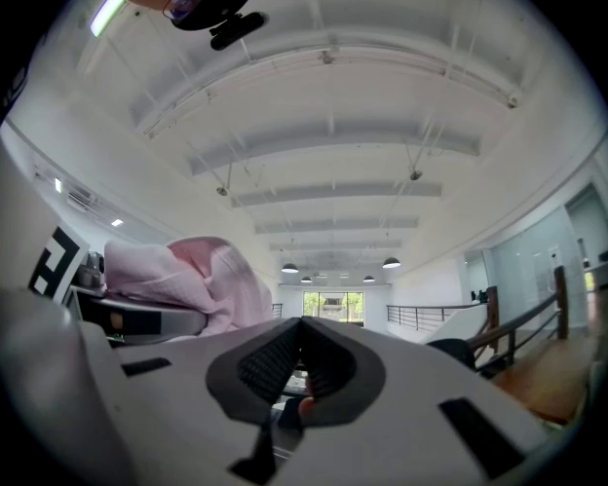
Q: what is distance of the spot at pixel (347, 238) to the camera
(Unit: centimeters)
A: ~504.9 cm.
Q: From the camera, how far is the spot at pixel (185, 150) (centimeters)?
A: ~202.9 cm.
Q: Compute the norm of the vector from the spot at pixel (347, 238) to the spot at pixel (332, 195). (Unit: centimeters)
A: ~212.0 cm.
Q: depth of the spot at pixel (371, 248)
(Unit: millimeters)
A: ~5272 mm.
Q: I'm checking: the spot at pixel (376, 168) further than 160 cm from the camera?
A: Yep.
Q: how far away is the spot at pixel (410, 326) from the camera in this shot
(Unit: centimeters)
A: ~408.6 cm.
